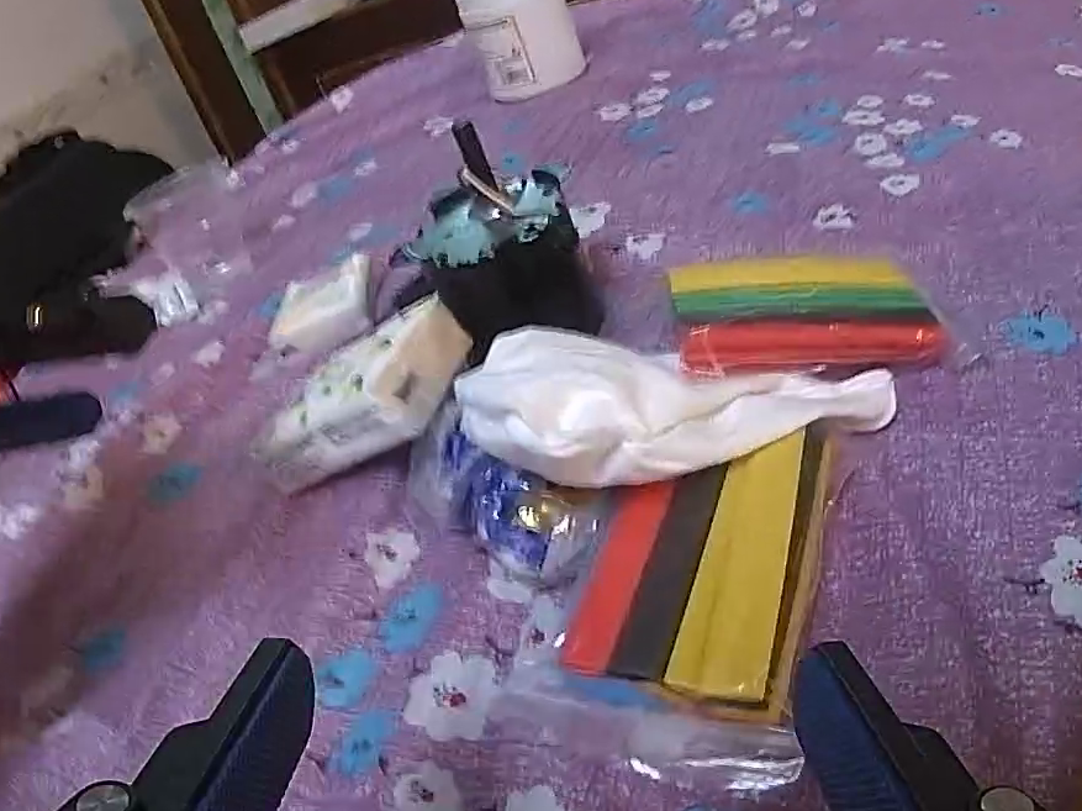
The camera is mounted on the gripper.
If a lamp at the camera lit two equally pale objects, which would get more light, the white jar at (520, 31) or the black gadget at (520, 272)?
the black gadget

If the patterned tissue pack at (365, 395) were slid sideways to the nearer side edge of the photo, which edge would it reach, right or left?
left

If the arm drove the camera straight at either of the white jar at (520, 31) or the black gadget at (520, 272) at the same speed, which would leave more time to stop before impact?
the white jar

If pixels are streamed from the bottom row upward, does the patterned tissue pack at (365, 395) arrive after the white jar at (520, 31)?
no

